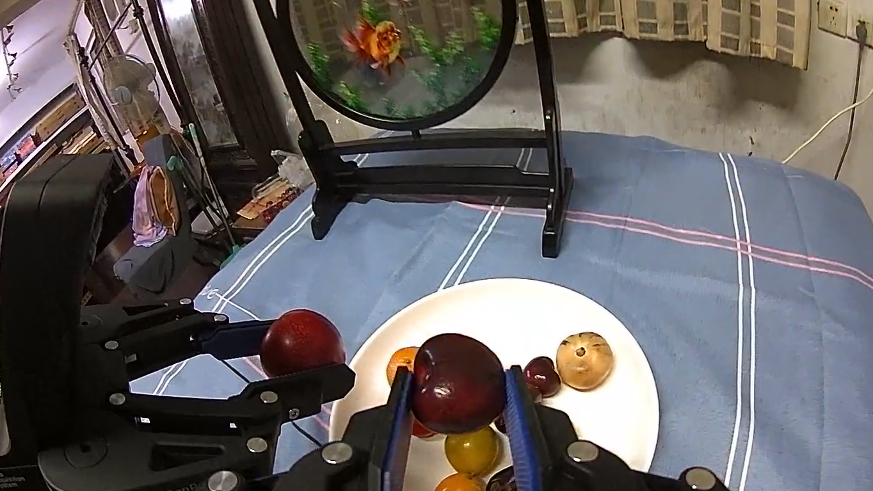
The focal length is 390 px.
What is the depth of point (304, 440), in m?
0.319
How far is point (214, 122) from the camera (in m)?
1.413
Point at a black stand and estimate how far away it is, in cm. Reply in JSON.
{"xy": [344, 182], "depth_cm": 57.2}
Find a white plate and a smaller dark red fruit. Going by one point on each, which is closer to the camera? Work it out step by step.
White plate: pixel (521, 318), depth ≈ 35.3 cm
Smaller dark red fruit: pixel (539, 373), depth ≈ 29.5 cm
Compare the depths: 29.5 < 35.3
Closer to the camera: smaller dark red fruit
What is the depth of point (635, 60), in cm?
81.5
